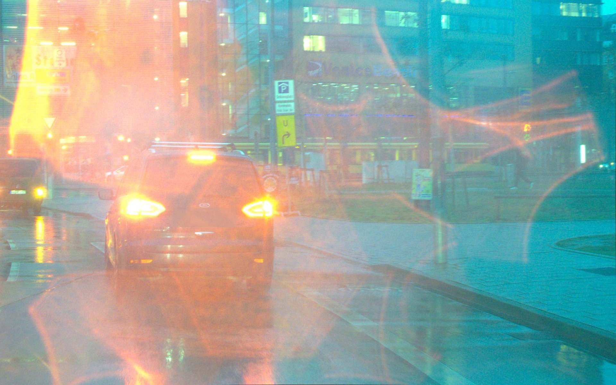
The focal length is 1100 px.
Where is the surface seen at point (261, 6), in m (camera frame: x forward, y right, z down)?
(30.44, -1.23, -5.01)

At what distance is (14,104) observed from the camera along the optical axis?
52.0 meters

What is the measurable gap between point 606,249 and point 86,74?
129 ft

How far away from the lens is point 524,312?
11384 mm

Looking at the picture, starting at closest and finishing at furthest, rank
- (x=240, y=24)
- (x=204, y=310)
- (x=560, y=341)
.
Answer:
(x=560, y=341) → (x=204, y=310) → (x=240, y=24)

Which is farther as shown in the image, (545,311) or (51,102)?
(51,102)

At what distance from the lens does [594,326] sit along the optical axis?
10.1m

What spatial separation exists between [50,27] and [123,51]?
3534 mm

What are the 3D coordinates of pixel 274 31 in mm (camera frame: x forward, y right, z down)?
(30546, -872, -4331)

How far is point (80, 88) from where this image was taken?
173 feet

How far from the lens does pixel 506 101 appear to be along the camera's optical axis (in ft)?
216

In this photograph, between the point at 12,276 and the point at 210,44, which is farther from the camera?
the point at 12,276

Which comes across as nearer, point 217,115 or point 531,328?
point 531,328

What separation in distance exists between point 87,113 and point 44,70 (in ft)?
9.47

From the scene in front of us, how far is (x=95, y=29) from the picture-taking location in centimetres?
5253

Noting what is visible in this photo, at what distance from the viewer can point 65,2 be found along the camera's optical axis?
52117 mm

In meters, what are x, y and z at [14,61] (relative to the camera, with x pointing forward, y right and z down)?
(51.88, -13.75, -5.95)

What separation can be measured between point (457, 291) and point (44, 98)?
4183 centimetres

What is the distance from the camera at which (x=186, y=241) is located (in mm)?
11810

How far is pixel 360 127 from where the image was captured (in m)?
30.7

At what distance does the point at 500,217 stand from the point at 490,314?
15165 millimetres

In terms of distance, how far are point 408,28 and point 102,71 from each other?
84.3 feet

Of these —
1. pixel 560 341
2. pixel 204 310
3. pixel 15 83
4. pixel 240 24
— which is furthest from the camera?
pixel 15 83
